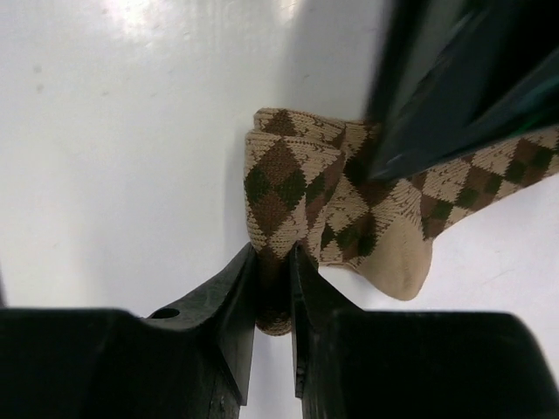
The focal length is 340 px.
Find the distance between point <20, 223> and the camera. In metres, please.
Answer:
0.170 m
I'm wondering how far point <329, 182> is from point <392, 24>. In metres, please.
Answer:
0.087 m
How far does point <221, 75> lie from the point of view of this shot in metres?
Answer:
0.162 m
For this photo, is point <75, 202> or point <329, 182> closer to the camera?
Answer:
point <329, 182>
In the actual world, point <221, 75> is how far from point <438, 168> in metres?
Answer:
0.117 m
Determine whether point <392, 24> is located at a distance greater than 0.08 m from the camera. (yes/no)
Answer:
yes
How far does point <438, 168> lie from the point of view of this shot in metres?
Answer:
0.175 m
